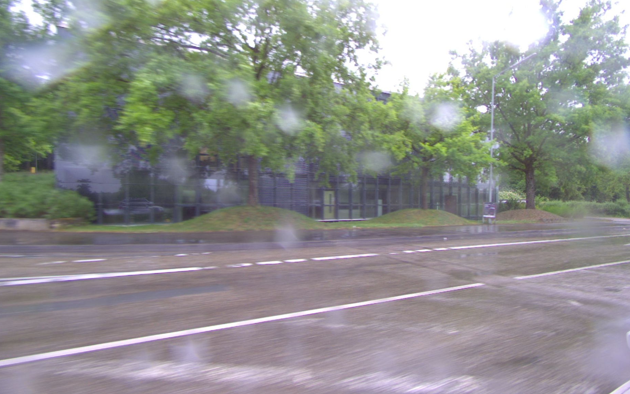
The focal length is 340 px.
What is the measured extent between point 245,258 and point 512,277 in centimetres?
564

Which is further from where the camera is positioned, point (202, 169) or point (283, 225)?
point (202, 169)

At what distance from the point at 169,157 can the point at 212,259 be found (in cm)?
1498

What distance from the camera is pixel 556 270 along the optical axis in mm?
7178

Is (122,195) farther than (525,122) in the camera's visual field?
No

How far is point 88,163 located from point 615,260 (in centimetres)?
2289

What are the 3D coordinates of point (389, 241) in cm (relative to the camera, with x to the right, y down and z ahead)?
(263, 149, 1183)

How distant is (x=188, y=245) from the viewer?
953 centimetres

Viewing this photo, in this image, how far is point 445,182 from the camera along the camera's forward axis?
32.7m

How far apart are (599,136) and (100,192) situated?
92.4ft

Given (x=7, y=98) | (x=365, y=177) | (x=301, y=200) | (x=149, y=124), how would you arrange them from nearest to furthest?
(x=149, y=124) < (x=7, y=98) < (x=301, y=200) < (x=365, y=177)

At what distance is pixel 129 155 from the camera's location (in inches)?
773

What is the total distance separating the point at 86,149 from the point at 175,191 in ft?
16.6

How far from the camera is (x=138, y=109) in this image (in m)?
9.44

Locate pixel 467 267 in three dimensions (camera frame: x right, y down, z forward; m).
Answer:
(3.33, 1.48, 7.31)

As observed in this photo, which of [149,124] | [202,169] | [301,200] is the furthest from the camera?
[301,200]

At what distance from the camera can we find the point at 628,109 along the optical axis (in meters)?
20.4

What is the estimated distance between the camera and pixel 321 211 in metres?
25.9

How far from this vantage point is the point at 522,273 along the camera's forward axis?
22.4 ft

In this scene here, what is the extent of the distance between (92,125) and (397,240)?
12.7 m

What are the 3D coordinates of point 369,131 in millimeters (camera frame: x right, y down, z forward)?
(2319, -2665, 14257)

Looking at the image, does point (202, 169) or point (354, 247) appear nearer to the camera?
point (354, 247)

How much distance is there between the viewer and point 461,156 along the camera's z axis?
1720 cm
